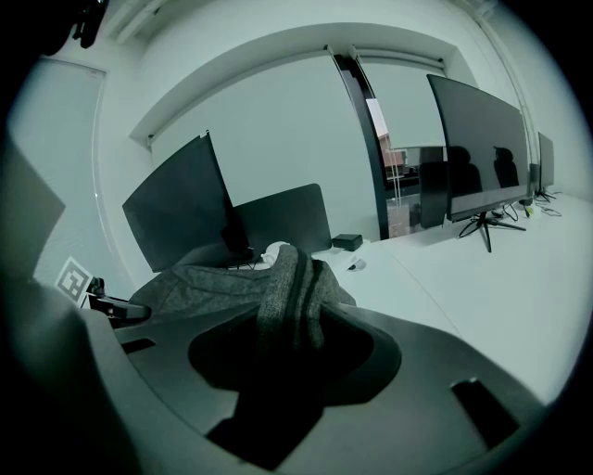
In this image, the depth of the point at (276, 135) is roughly 54.8 cm.
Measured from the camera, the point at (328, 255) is 45.1 cm away.
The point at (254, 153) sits 58.1 cm from the camera.
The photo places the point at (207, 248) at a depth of 39.0 cm.
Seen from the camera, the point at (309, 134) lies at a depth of 53.2 cm.
